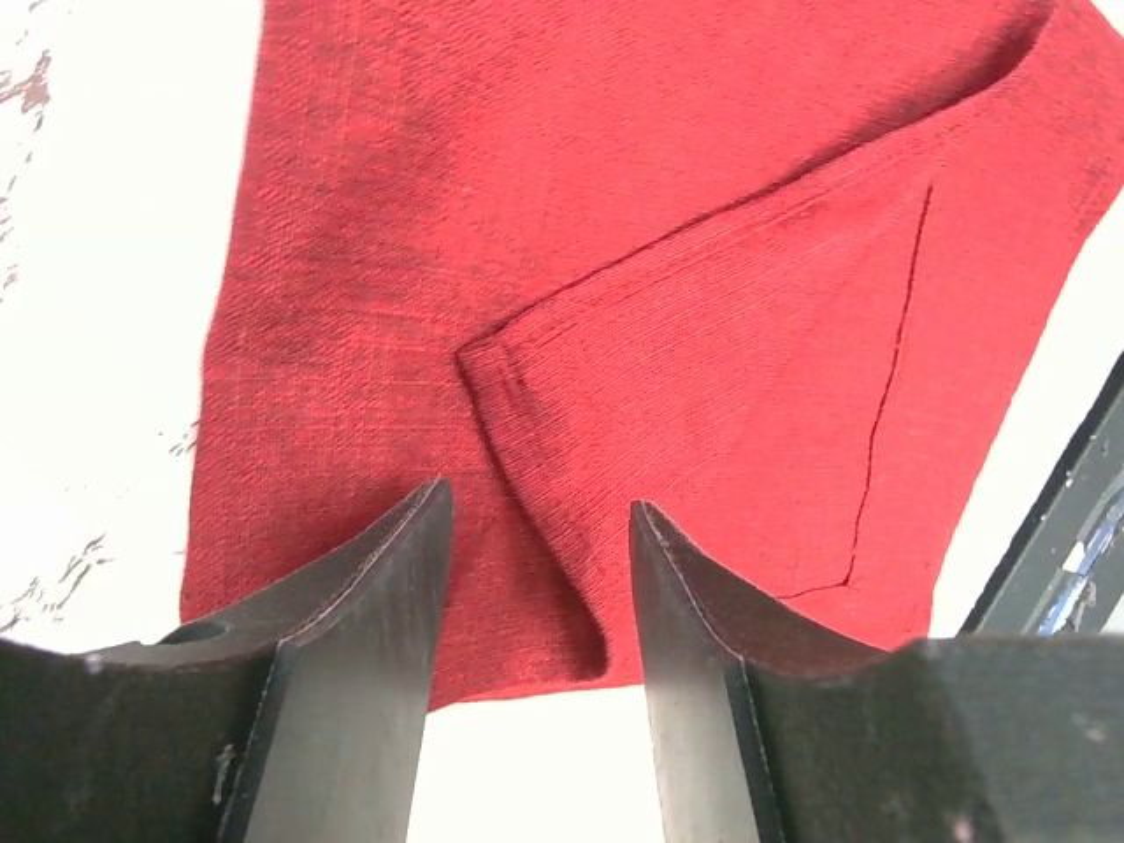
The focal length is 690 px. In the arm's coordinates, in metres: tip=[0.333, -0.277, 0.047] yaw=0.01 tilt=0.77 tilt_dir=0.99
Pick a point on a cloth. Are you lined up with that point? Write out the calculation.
Cloth: at (724, 262)
Going straight down, the gripper lands at: (488, 480)
Error right in the image ≈ 0.067 m
Error up in the image ≈ 0.052 m
Image right, in the arm's axes = (cos(yaw), sin(yaw)) = (cos(0.01), sin(0.01)) = (1.000, 0.010)
Image up, in the arm's axes = (-sin(yaw), cos(yaw)) = (-0.010, 1.000)
Move = error right × image right + error up × image up = 0.067 × (1.000, 0.010) + 0.052 × (-0.010, 1.000) = (0.066, 0.053) m
Goal = tip + move = (0.333, -0.277) + (0.066, 0.053) = (0.399, -0.224) m
Length of the move = √(0.066² + 0.053²) = 0.085 m
Lined up (within 0.02 m)? 0.085 ≥ 0.02, so no
